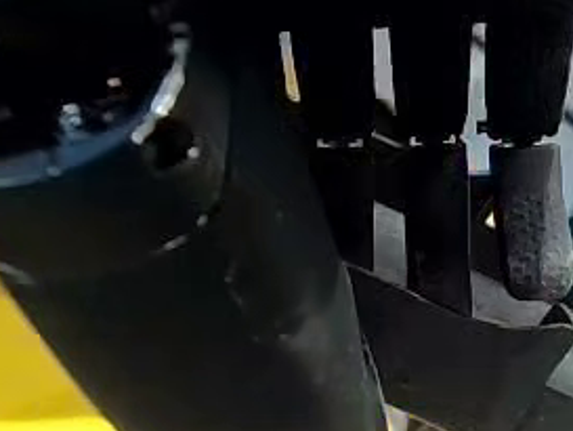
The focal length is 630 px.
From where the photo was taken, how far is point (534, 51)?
0.339 feet

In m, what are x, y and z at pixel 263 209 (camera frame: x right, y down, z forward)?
(-0.002, -0.001, 0.062)

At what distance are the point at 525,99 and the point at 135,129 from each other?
78 mm

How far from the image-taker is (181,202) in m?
0.057

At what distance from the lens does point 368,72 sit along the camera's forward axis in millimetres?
112

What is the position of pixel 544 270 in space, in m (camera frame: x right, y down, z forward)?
(0.047, 0.010, 0.111)

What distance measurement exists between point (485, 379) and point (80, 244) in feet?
0.259

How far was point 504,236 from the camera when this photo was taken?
0.115 metres

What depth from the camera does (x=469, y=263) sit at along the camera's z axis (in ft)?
0.363

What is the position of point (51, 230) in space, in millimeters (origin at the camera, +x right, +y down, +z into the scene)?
(-20, 1, 57)

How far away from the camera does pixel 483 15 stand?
7.2cm

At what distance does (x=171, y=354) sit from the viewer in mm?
66

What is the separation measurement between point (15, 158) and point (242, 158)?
1.8cm

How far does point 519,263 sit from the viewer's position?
0.113 meters

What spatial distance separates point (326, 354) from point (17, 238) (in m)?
0.034

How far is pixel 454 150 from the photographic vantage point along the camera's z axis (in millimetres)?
114
